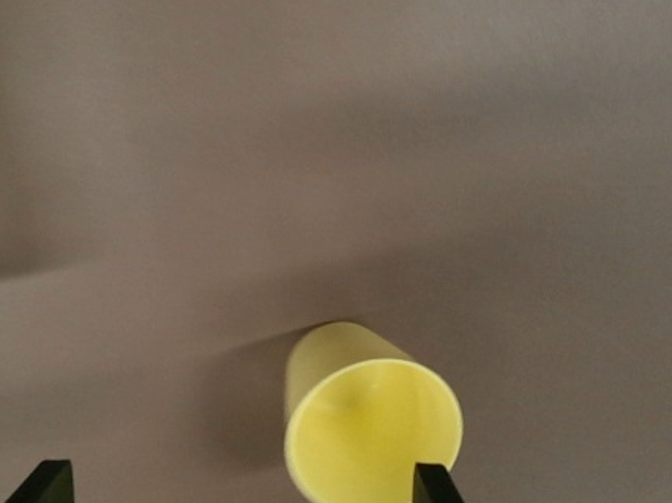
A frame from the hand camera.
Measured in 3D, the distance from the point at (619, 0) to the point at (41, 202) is 31 cm.
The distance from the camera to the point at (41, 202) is 29 cm.
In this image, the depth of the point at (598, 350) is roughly 37 cm.
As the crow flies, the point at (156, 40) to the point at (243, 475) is 24 cm.
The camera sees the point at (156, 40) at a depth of 29 cm.
